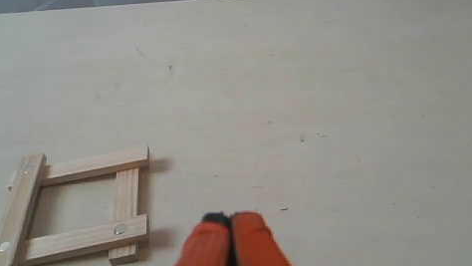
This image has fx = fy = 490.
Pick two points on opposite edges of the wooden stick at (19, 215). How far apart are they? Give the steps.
Actual size ≈ 2.1 cm
Endpoints: (5, 211), (31, 220)
Apparent size = √((31 − 5)² + (220 − 211)²) = 28 px
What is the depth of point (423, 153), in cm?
39.1
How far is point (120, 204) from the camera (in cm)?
36.2
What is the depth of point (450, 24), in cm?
55.6
